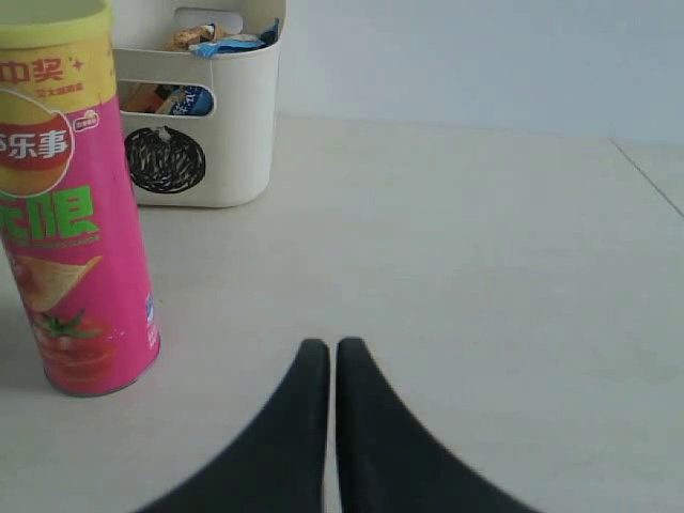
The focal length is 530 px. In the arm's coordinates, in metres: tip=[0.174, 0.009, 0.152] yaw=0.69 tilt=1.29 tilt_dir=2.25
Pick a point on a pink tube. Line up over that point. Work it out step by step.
Pink tube: pixel (64, 214)
Spot straight below the gripper: below the picture
Gap right in the picture ≈ -0.121 m
Gap up in the picture ≈ 0.122 m
Picture right, in the arm's axes = (cos(yaw), sin(yaw)) = (cos(0.69), sin(0.69)) = (0.771, 0.637)
Picture up, in the arm's axes = (-sin(yaw), cos(yaw)) = (-0.637, 0.771)
Move = gap right × picture right + gap up × picture up = -0.121 × (0.771, 0.637) + 0.122 × (-0.637, 0.771) = (-0.171, 0.017) m
New position = tip + move = (0.174, 0.009) + (-0.171, 0.017) = (0.003, 0.026) m
Length of the move = √((-0.171)² + 0.017²) = 0.172 m
Lined up to begin with (within 0.02 m)? 0.172 ≥ 0.02, so no
